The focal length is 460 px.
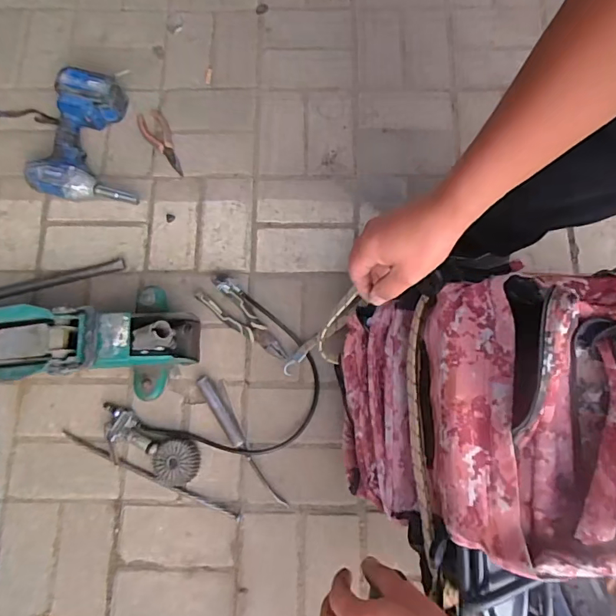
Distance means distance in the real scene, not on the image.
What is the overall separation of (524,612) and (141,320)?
62.1 cm

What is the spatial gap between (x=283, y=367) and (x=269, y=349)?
1.58 inches

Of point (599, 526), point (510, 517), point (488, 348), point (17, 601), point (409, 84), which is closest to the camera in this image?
point (599, 526)

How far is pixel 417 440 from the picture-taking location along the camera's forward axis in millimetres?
587

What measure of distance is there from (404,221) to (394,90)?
634 millimetres

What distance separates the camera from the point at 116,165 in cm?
88.5

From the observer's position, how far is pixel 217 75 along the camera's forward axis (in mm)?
927

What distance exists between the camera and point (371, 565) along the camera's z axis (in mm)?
407

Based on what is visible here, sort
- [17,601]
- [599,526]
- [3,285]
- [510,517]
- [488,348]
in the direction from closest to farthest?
[599,526]
[510,517]
[488,348]
[17,601]
[3,285]

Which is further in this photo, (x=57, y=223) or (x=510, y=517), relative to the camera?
(x=57, y=223)

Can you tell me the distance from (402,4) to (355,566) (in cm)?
105.5

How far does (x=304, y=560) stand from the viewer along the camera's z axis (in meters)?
0.724

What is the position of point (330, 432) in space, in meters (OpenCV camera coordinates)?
(0.038, 0.211, 0.773)

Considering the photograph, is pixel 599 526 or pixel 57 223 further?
pixel 57 223

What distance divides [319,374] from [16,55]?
0.890m

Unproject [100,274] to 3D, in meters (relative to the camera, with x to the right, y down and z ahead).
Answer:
(-0.377, -0.060, 0.830)

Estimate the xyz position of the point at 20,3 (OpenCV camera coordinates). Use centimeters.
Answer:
(-60.3, -63.8, 96.1)

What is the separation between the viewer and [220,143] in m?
0.892

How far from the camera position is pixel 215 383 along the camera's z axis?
0.786 metres

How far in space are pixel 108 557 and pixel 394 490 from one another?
1.594ft

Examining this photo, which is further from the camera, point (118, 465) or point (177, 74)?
point (177, 74)

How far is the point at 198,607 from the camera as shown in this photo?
0.712 meters

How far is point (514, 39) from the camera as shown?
929mm
